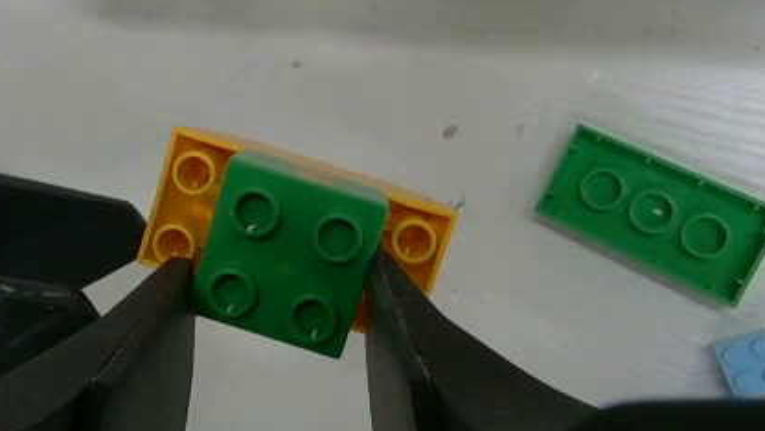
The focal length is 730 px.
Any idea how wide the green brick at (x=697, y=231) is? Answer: 1.2 inches
